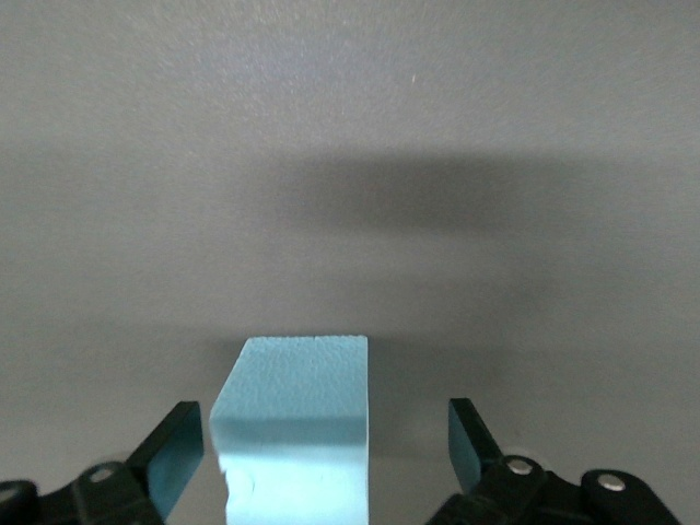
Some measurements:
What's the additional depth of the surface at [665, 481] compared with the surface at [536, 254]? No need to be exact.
4 cm.
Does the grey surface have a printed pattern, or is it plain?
It is plain grey with a fine grain and some soft shadows, with no printed pattern.
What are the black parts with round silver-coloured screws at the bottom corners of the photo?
The gripper's fingers
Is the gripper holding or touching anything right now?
It doesn't appear to be gripping anything, as its open jaws sit on either side of a block with gaps between.
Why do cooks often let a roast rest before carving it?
Resting helps the meat hold on to its juices, so less runs out when it is cut.
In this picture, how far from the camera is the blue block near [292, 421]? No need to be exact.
15 cm.
